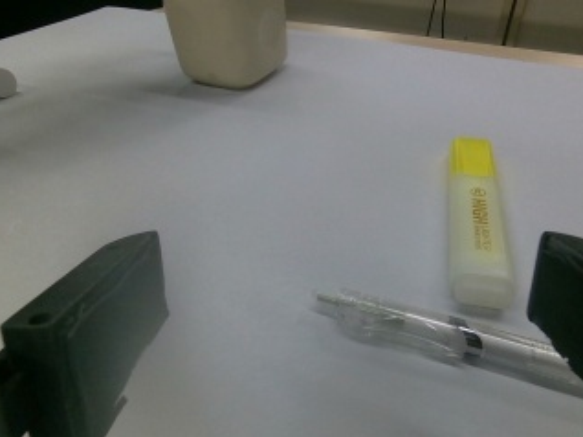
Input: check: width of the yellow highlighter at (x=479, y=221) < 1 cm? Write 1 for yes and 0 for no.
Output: 0
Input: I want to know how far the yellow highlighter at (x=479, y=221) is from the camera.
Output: Approximately 7.1 in.
